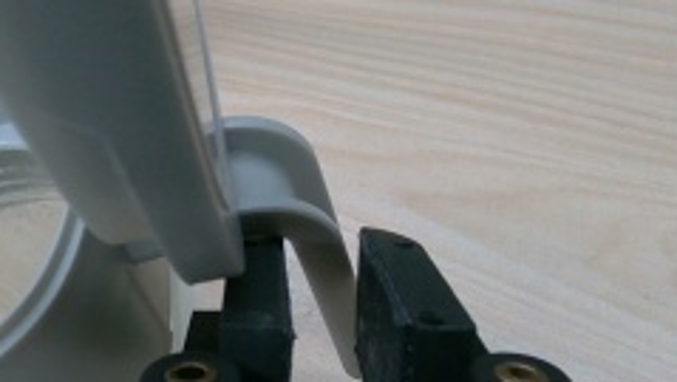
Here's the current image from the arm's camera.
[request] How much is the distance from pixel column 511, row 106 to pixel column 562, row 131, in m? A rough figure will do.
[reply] 0.02 meters
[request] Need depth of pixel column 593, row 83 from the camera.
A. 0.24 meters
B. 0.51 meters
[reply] A. 0.24 meters
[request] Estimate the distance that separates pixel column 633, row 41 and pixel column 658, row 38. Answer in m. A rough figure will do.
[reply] 0.01 meters
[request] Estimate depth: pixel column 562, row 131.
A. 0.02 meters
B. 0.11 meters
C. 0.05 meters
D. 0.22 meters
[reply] D. 0.22 meters
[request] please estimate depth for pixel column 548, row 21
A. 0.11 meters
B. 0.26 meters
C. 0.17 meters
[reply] B. 0.26 meters
